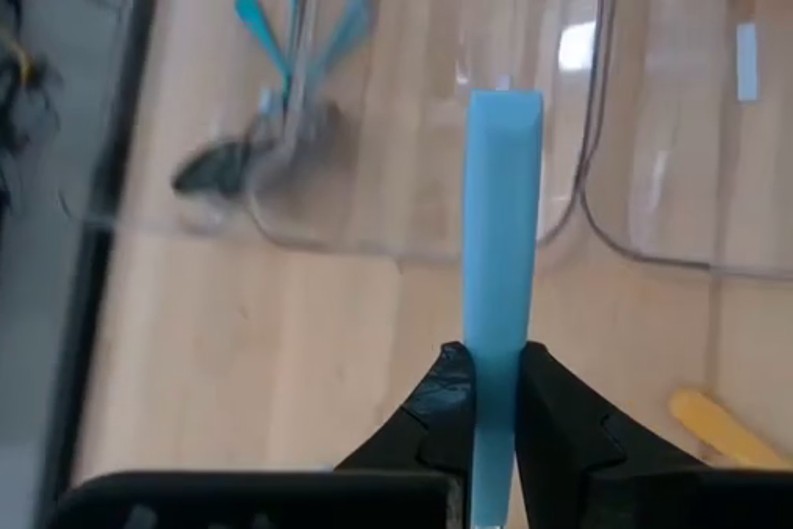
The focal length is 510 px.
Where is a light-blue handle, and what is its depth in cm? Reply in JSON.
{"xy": [504, 111], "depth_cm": 8.9}
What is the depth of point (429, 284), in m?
0.341
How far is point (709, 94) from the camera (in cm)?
28.4
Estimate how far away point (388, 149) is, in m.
0.365
